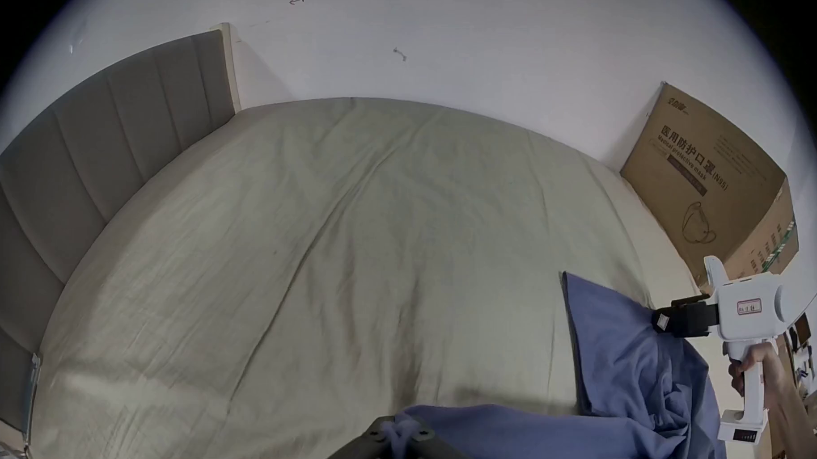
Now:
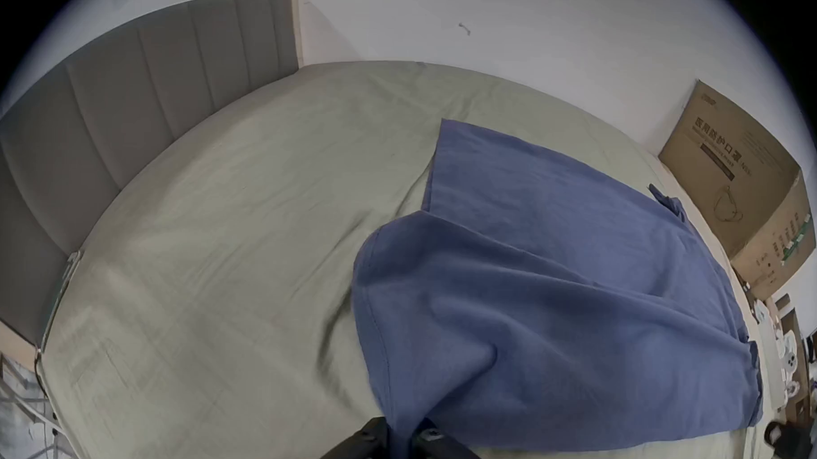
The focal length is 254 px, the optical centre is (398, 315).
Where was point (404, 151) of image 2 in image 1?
[260, 285]
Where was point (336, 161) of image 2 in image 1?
[199, 308]
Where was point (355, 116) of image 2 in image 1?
[237, 219]
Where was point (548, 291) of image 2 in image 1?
out of view
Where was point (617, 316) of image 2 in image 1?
out of view
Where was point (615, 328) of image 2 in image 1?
out of view
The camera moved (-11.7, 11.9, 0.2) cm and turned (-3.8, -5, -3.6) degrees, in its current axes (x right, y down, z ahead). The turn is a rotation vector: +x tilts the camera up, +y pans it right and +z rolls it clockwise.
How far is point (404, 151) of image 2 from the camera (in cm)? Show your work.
Match in image 1: (260, 285)
Lens distortion: too large to triangulate
Depth ≈ 22.8 cm
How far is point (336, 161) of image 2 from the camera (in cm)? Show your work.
Match in image 1: (199, 308)
Lens distortion: too large to triangulate
Depth ≈ 21.6 cm
